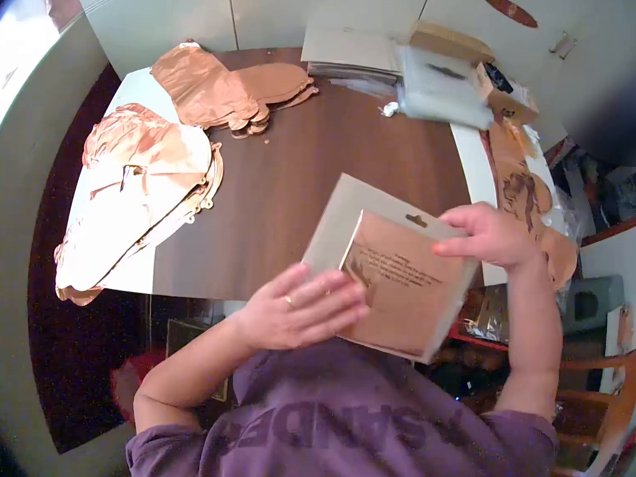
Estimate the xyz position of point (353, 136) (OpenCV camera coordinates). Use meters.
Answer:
(0.063, -0.184, 0.437)

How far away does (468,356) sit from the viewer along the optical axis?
0.641m

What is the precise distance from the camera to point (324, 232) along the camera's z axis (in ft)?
0.875

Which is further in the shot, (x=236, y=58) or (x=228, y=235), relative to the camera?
(x=236, y=58)

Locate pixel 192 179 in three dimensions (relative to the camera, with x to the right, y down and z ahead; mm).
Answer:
(-212, -97, 388)

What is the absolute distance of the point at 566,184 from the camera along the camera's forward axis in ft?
1.511

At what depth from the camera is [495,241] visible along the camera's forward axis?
0.221m

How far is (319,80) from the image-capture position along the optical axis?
46.3 centimetres

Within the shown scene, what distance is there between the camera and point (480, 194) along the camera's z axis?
1.401ft

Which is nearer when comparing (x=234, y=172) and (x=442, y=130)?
(x=234, y=172)

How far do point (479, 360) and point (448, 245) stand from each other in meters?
0.657

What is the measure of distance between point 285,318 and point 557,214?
655 mm

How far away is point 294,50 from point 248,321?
54.9 cm

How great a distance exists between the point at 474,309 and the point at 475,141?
521mm

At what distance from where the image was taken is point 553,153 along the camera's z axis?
53.8 cm

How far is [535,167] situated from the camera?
460 millimetres

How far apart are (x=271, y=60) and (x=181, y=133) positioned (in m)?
0.259

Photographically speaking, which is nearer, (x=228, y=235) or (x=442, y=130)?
(x=228, y=235)

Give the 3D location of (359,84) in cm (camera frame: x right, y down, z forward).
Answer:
(8.2, -32.2, 46.4)

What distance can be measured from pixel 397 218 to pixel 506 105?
1.738 feet

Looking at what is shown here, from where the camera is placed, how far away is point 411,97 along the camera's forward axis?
1.489 feet
